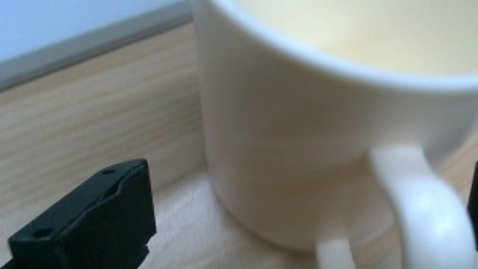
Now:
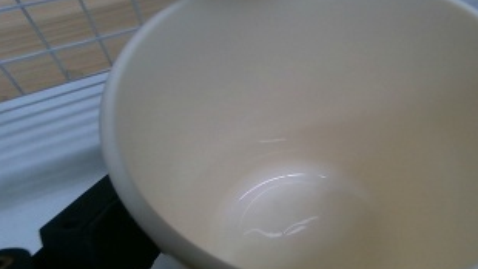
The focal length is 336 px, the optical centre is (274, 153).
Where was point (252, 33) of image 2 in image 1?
out of view
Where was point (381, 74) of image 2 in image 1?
out of view
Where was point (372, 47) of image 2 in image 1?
out of view
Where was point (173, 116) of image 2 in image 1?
out of view
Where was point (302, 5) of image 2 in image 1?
out of view
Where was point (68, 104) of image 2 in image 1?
out of view
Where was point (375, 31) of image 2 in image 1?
out of view
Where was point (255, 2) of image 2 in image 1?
out of view
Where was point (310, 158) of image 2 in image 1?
out of view
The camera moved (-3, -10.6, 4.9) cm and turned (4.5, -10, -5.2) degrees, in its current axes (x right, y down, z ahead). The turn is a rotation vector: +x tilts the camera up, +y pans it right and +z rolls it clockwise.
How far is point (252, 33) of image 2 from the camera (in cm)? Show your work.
Match in image 1: out of view, so can't triangulate
Depth ≈ 9.6 cm
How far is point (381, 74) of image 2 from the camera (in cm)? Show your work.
Match in image 1: out of view, so can't triangulate
Depth ≈ 10.3 cm
